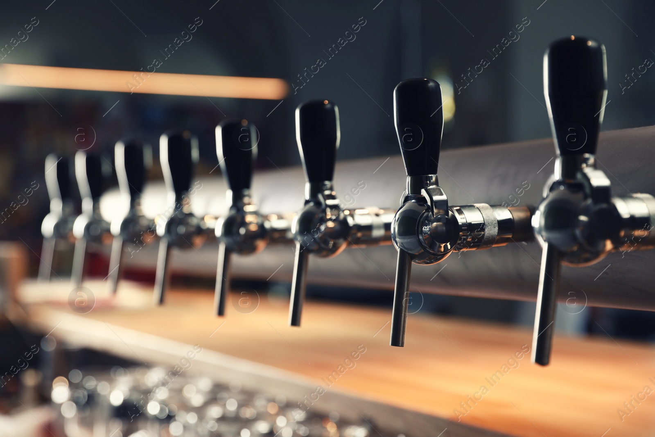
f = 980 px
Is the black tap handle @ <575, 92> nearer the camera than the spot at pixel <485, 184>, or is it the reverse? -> The black tap handle @ <575, 92> is closer.
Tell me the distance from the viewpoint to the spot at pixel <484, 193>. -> Roughly 939 mm.
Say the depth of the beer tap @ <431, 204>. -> 808 mm from the camera.
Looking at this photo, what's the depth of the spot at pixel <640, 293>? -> 810 mm.
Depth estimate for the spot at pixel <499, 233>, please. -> Looks like 843 mm.
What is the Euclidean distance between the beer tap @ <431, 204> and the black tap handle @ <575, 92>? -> Best guess: 151 mm.
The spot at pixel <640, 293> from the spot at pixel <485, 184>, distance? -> That's roughly 194 mm.
